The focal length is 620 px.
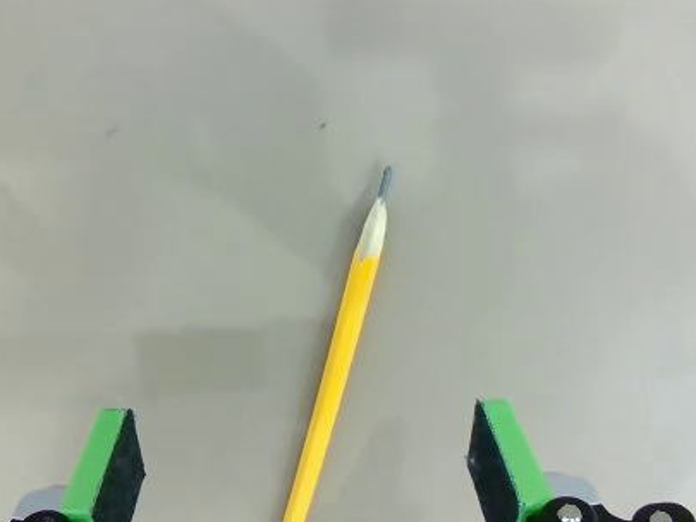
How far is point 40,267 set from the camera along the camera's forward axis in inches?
7.15

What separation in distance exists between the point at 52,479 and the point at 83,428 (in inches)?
1.28

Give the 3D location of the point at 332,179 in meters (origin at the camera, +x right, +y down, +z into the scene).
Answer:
(-0.004, -0.023, 0.178)

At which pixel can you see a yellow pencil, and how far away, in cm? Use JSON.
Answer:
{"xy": [330, 366], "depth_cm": 19.3}

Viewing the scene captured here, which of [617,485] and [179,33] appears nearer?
[179,33]

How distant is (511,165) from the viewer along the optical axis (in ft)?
0.588

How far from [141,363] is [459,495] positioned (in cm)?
12.6

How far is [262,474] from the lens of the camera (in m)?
0.214

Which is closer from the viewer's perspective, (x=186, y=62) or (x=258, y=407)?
(x=186, y=62)

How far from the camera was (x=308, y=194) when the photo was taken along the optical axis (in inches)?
7.04

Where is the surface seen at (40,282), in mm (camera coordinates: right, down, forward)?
(-98, 7, 183)

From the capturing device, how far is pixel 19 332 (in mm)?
189

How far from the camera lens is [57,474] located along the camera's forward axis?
212mm

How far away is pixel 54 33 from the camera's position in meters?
0.157

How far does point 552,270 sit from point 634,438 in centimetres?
8.6

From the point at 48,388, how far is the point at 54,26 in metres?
0.122

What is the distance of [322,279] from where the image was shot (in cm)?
18.8

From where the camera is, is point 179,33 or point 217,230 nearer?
point 179,33
